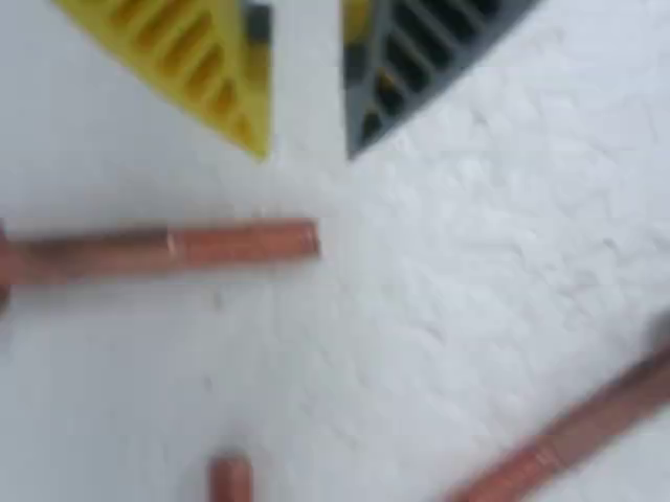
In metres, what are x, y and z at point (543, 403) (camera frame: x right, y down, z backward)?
(0.089, 0.064, -0.194)

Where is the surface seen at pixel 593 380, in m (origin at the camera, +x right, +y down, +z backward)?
(0.109, 0.055, -0.194)

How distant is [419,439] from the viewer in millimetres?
195

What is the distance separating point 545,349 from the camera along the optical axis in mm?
197

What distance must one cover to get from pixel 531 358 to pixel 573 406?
25mm

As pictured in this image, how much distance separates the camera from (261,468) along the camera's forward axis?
0.645 ft

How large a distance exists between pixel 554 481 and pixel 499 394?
3.9cm

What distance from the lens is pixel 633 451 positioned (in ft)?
0.63

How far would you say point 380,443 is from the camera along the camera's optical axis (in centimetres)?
19.5

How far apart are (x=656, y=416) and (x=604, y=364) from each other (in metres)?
0.03

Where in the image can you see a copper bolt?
[158,252]

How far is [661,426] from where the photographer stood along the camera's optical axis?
19.1cm

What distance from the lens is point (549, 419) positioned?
0.633 ft

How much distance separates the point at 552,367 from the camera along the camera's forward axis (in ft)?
0.64
